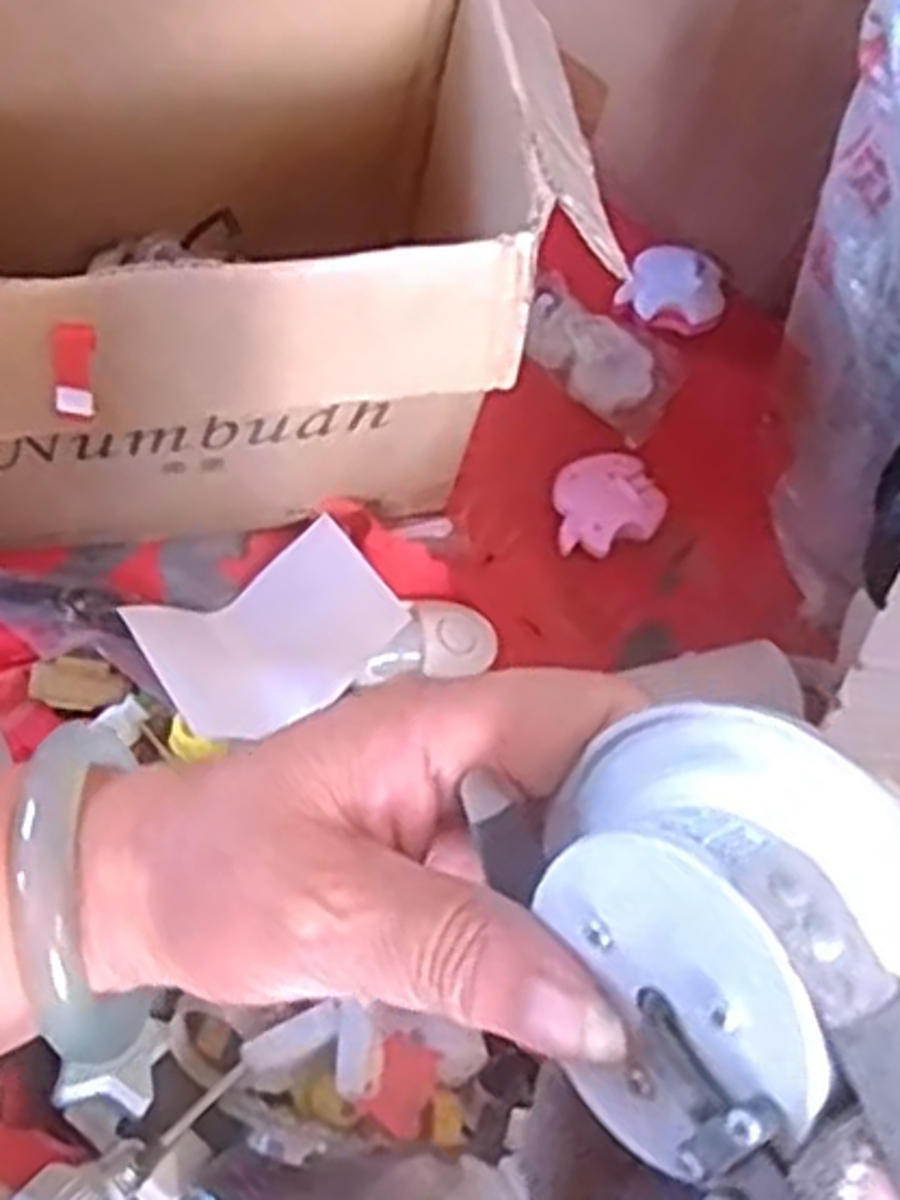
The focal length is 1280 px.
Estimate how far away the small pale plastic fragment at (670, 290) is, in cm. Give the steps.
Endpoints: (615, 298), (726, 298)
True size ≈ 8.3 cm
Size in pixels = 726 - 615 = 111 px
Distance from the camera = focal length · true size / size in pixels = 1280 · 8.3 / 111 = 95.7 cm
